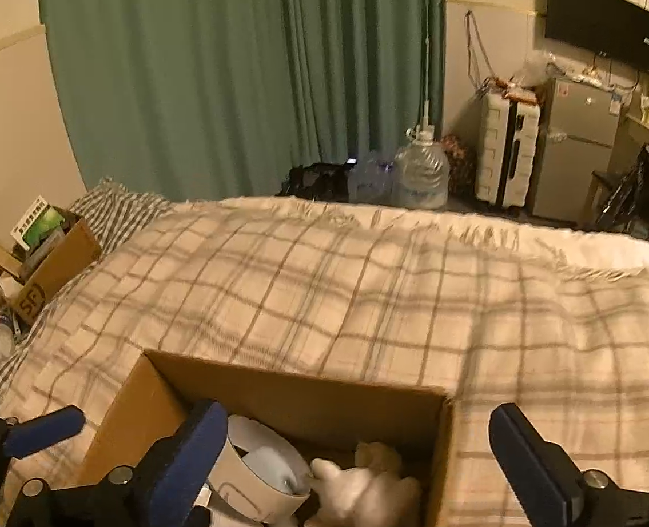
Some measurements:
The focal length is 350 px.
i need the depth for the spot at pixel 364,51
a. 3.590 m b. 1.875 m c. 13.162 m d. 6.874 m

b. 1.875 m

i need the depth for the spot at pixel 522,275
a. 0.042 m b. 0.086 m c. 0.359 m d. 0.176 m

c. 0.359 m

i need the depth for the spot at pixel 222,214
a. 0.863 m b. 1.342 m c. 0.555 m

c. 0.555 m

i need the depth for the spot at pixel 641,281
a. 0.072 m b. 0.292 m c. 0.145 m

b. 0.292 m

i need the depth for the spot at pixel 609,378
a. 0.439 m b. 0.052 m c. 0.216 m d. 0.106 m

c. 0.216 m

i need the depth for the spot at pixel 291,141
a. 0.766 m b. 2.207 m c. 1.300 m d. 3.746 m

b. 2.207 m

